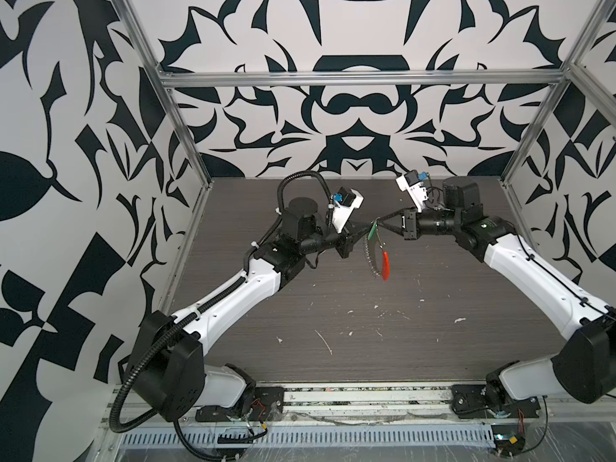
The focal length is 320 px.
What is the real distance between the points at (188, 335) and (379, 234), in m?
0.454
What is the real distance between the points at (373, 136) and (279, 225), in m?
0.648
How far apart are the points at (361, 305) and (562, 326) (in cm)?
53.8
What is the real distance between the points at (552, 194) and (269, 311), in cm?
95.6
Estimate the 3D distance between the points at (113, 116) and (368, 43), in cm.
69.2
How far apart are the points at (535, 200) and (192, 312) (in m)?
1.136
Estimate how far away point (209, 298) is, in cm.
48.7
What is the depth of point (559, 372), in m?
0.472
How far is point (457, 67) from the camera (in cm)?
95.5
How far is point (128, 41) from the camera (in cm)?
84.9
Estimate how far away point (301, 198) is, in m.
0.636
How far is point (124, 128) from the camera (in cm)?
81.9
